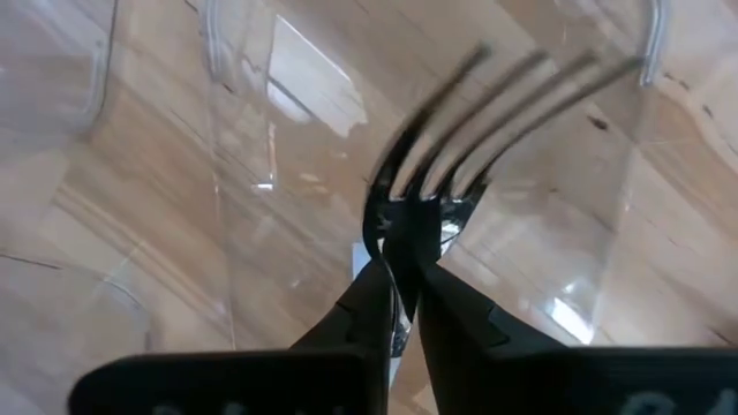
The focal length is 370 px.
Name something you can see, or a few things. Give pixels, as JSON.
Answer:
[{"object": "metal fork", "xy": [396, 224]}]

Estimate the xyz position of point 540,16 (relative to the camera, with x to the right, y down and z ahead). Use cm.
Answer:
(5.1, -6.0, 11.6)

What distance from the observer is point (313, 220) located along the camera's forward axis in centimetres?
14.2

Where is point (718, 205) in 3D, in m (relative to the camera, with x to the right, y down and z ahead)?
(0.122, 0.000, 0.132)

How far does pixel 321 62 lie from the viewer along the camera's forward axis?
0.408ft

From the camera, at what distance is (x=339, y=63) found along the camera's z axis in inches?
4.87

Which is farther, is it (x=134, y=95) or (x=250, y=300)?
(x=250, y=300)

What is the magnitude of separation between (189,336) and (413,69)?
0.144m

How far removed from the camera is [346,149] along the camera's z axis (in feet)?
0.435

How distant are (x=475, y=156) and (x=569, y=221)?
4.3 cm

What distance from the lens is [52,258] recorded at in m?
0.154

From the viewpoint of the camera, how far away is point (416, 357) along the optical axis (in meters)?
0.160

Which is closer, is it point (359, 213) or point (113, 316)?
point (359, 213)

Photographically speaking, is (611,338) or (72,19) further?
(611,338)

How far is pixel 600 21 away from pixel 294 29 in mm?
97

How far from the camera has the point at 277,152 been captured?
13.5 cm

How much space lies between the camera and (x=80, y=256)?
0.153 meters

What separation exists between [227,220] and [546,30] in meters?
0.130
